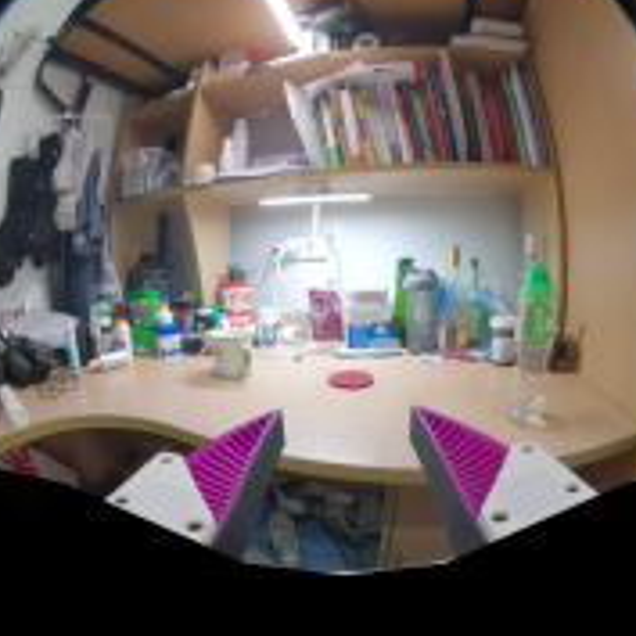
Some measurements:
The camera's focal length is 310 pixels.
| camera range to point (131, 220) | 982 mm |
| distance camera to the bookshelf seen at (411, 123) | 641 mm |
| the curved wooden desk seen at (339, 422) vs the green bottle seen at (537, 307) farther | the curved wooden desk |
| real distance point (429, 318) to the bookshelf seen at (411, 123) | 492 mm |
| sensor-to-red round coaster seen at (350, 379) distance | 617 mm |
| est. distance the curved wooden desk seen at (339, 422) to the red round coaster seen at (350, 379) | 174 mm |
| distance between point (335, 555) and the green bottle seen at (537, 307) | 1088 mm |
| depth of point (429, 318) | 748 mm |
